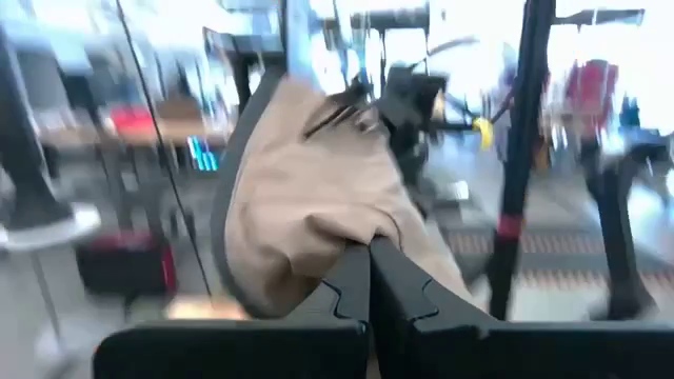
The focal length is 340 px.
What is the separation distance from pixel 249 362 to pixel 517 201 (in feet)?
2.100

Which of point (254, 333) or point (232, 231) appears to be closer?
point (254, 333)

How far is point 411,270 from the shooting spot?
0.079m

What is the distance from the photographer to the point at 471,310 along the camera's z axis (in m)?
0.061

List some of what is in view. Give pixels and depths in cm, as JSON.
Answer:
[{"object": "khaki garment", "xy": [353, 237], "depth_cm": 9.9}]

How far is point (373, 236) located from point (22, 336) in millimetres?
2495

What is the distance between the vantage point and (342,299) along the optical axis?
65 millimetres

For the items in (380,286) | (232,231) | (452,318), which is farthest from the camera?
(232,231)

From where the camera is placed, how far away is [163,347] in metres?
0.034

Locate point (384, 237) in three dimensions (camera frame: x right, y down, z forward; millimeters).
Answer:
(13, 13, 101)

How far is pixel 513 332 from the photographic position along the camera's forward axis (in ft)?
0.114

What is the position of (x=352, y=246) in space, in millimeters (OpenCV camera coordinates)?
(3, 15, 95)

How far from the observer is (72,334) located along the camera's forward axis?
5.917 ft

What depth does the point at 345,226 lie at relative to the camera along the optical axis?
0.100 m

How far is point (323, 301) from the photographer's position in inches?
2.51

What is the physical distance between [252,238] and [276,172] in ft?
0.084

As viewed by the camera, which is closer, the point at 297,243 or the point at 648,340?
the point at 648,340
